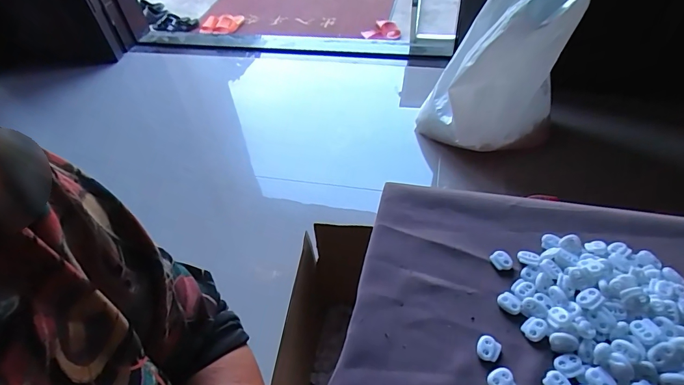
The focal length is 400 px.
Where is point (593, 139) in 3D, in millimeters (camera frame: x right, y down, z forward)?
(800, -168, 1255)

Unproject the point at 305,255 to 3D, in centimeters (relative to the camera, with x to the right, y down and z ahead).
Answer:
(-7.0, 12.1, 75.3)

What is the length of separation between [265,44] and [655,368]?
2126 mm

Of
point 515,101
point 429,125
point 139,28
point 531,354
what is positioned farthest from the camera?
point 139,28

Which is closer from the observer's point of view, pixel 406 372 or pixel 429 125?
pixel 406 372

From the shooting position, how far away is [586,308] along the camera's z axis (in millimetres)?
359

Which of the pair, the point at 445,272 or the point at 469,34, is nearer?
the point at 445,272

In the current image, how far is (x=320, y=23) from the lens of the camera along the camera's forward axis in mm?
2662

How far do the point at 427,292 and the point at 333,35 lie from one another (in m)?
1.834

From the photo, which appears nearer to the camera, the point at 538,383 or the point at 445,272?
the point at 538,383

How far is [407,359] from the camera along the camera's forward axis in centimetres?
35.9

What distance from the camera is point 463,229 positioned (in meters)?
0.449

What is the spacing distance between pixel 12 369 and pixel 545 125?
1.411 meters

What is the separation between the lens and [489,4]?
109.4 centimetres

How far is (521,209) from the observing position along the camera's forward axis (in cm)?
45.6

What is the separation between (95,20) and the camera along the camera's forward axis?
192.4 centimetres

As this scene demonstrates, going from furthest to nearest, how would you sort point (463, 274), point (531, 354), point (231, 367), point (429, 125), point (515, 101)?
point (429, 125) → point (515, 101) → point (463, 274) → point (531, 354) → point (231, 367)

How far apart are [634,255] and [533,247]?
0.303 ft

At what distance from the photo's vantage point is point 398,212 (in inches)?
18.74

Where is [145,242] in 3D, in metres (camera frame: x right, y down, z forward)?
(-0.130, 0.033, 0.261)

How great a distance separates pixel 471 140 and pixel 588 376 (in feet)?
3.189

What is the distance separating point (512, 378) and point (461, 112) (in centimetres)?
95.3

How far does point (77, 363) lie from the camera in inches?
7.36
